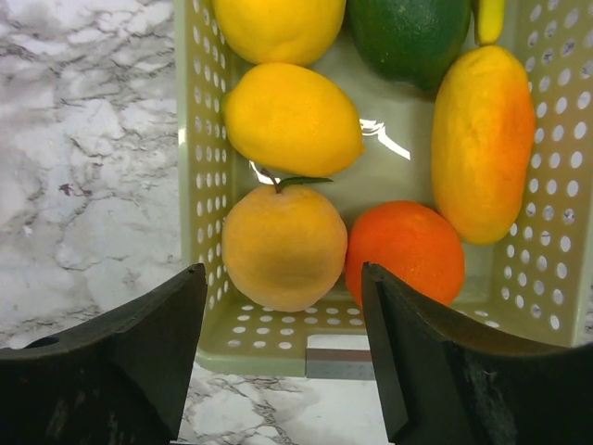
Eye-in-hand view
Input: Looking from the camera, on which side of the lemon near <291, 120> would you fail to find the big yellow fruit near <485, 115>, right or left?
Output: left
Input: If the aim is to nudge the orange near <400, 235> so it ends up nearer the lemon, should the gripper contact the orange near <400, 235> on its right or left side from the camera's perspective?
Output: right
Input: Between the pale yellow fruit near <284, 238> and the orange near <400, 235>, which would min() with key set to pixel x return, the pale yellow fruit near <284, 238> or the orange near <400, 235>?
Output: the pale yellow fruit
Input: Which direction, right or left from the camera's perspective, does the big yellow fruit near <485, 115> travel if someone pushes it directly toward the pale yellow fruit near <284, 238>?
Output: left
